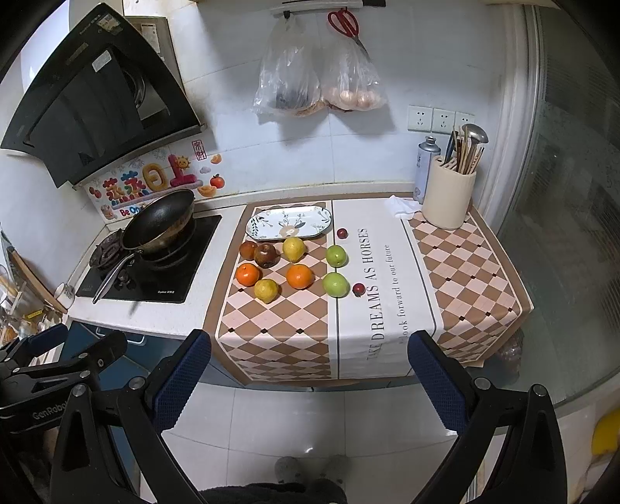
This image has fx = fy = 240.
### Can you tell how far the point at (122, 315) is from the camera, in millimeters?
about 592 mm

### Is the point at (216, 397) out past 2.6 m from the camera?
no

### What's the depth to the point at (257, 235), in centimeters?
about 74.1 cm

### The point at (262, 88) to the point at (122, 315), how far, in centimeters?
about 79.2 cm

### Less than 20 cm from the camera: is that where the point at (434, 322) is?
no

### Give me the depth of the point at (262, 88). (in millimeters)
about 485 mm

